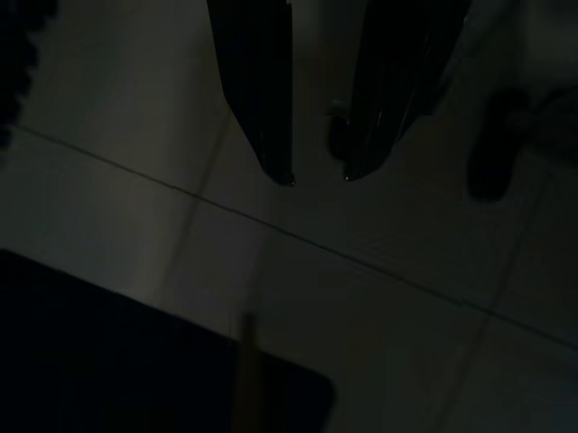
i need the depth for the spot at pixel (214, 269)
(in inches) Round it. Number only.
27
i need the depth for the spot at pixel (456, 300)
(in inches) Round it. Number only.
27
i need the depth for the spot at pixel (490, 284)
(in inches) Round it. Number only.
27
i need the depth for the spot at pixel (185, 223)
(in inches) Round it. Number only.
27
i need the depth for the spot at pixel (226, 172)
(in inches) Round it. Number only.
26
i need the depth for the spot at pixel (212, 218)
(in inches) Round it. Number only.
27
